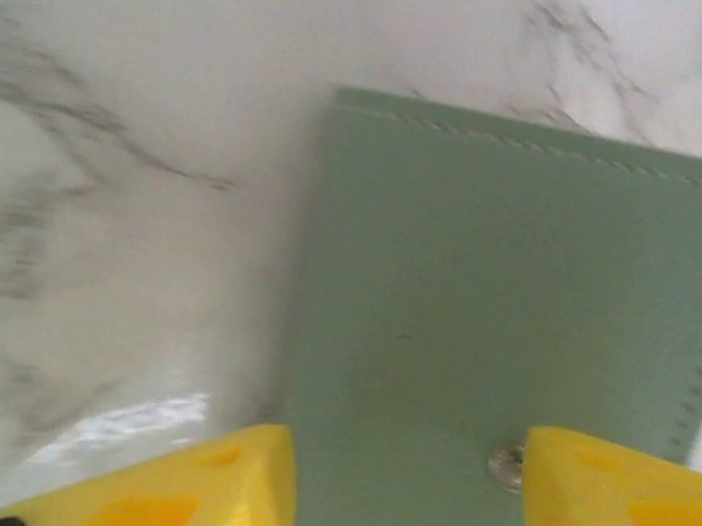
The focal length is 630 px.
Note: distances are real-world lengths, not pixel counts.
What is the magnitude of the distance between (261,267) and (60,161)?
1.46 inches

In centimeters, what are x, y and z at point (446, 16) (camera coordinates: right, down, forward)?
(1.9, -4.9, 12.5)

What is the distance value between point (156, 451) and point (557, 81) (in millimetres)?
119

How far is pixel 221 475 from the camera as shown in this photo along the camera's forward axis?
7.6 centimetres

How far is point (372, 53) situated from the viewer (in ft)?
0.384

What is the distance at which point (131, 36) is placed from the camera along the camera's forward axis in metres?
0.093

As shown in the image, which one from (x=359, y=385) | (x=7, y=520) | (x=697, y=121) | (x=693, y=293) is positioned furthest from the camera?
(x=697, y=121)

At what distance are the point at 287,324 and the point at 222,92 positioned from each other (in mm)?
44

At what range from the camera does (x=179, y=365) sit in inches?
4.36

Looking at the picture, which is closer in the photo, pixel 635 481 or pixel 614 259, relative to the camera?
pixel 635 481

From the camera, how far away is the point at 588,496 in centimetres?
6.8

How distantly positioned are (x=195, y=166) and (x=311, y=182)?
0.86 inches

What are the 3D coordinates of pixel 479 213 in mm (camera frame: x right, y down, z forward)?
(20, -8, 98)

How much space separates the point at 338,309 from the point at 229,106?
3.8 centimetres

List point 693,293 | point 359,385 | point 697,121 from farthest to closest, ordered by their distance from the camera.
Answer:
point 697,121 > point 359,385 > point 693,293

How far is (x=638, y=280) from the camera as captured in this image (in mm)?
91

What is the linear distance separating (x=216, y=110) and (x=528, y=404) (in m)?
0.069

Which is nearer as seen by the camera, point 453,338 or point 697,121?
point 453,338

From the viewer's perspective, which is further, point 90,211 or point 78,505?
point 90,211

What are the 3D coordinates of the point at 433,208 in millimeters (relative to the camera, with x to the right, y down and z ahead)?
(13, -9, 101)

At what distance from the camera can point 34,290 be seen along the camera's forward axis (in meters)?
0.095

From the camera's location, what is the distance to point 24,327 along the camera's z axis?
0.312 ft

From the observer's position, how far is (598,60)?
156 millimetres
